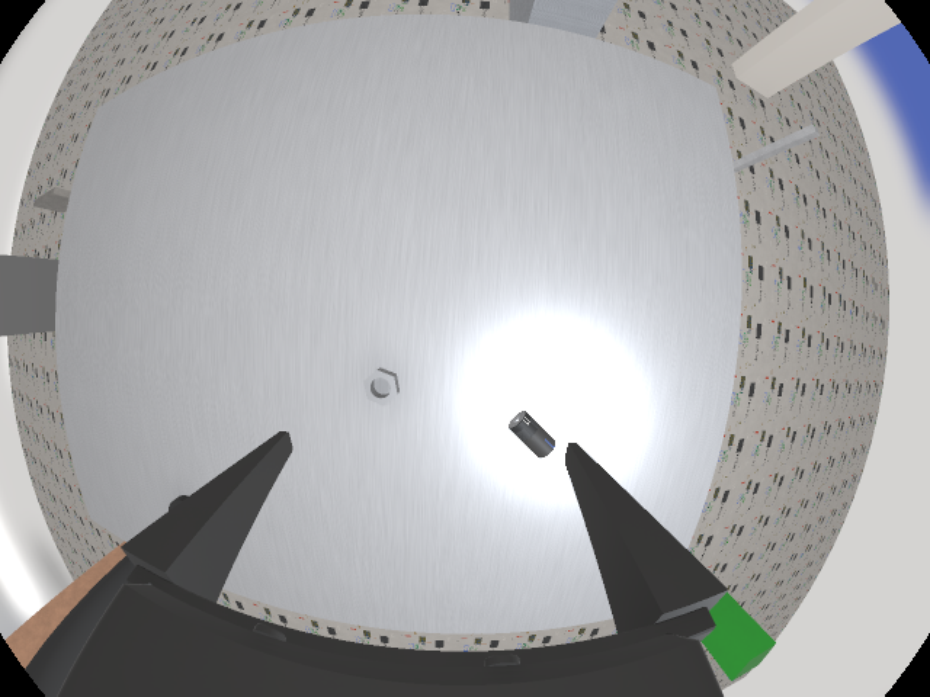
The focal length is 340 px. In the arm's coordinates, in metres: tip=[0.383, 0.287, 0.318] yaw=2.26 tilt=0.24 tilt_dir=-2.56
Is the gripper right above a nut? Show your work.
Nut: pixel (378, 395)
Where the gripper would land: (440, 358)
Offset right in the picture: about -0.063 m
Offset up in the picture: about -0.039 m
Picture right, in the arm's axes = (cos(yaw), sin(yaw)) = (cos(2.26), sin(2.26)) = (-0.636, 0.772)
Picture up, in the arm's axes = (-sin(yaw), cos(yaw)) = (-0.772, -0.636)
Move = offset right * picture right + offset up * picture up = -0.063 * (-0.636, 0.772) + (-0.039) * (-0.772, -0.636) = (0.070, -0.024) m
Target = tip + move = (0.383, 0.287) + (0.070, -0.024) = (0.453, 0.263) m
Distance to move = sqrt(0.070^2 + (-0.024)^2) = 0.074 m
Lined up (within 0.02 m)? 0.074 >= 0.02, so no
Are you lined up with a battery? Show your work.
Battery: pixel (532, 434)
Where the gripper would land: (440, 358)
Offset right in the picture: about 0.094 m
Offset up in the picture: about -0.073 m
Picture right, in the arm's axes = (cos(yaw), sin(yaw)) = (cos(2.26), sin(2.26)) = (-0.636, 0.772)
Picture up, in the arm's axes = (-sin(yaw), cos(yaw)) = (-0.772, -0.636)
Move = offset right * picture right + offset up * picture up = 0.094 * (-0.636, 0.772) + (-0.073) * (-0.772, -0.636) = (-0.003, 0.119) m
Target = tip + move = (0.383, 0.287) + (-0.003, 0.119) = (0.380, 0.406) m
Distance to move = sqrt((-0.003)^2 + 0.119^2) = 0.119 m
Lined up (within 0.02 m)? 0.119 >= 0.02, so no
